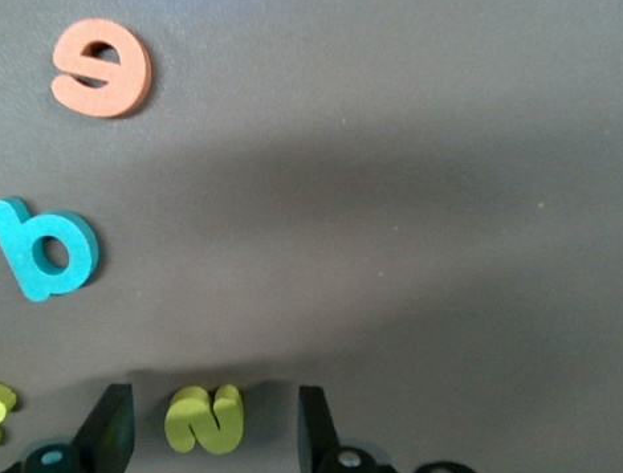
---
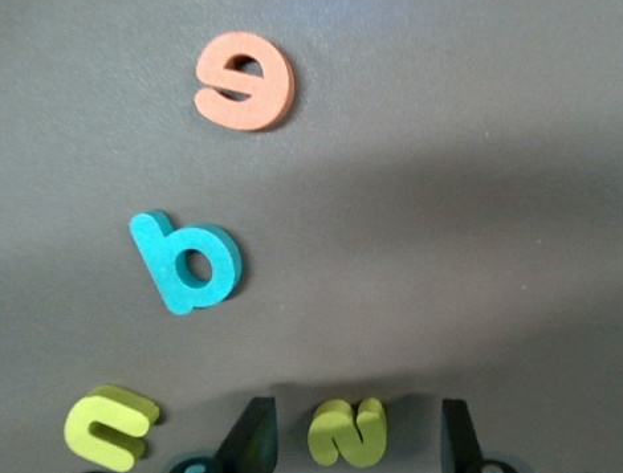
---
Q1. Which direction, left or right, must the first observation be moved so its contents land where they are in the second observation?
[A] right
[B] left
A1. [A]

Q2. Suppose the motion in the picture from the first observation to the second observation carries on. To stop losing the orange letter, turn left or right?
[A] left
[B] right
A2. [B]

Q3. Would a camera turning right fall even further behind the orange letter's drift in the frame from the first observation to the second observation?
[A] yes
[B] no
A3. [B]

